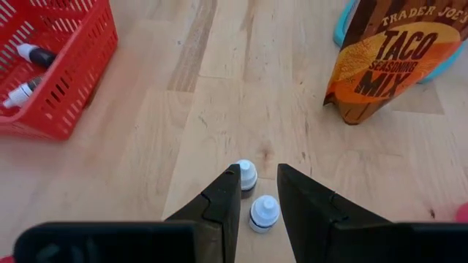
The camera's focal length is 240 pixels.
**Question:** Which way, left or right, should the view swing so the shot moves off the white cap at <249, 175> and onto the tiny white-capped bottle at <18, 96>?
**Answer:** left

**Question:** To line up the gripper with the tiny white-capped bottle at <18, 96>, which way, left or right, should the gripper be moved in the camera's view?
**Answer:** left

